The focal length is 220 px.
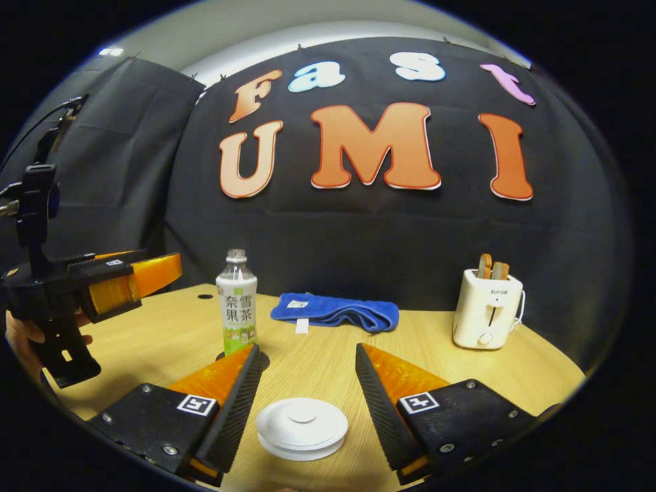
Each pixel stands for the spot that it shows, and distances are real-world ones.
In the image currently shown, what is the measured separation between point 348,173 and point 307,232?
227 millimetres

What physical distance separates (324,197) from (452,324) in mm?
520

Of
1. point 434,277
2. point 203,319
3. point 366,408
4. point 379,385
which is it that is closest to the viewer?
point 379,385

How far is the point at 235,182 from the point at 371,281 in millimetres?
598

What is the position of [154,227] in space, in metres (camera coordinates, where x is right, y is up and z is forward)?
(-0.796, 0.107, 0.773)

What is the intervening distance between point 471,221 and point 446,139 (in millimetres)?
250

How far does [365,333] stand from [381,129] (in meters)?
0.599

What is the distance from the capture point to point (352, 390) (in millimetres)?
246

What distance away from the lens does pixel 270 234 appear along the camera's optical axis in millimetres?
672

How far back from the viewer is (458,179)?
461mm

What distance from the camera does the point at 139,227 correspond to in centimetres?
68.5

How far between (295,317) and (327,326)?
0.085m

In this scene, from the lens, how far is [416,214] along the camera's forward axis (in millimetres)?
523

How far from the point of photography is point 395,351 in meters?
0.359

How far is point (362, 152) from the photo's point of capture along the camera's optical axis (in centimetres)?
54.9

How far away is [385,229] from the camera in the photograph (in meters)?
0.560

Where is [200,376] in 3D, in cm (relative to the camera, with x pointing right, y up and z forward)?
(-6.9, -8.3, 8.6)

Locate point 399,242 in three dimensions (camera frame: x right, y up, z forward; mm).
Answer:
(188, 10, 551)

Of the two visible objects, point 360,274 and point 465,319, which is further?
point 360,274

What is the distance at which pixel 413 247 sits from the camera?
21.26 inches

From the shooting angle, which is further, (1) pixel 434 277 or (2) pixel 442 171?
(1) pixel 434 277

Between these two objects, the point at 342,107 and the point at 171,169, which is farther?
the point at 171,169

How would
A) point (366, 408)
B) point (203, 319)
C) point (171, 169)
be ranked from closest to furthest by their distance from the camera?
point (366, 408) → point (203, 319) → point (171, 169)
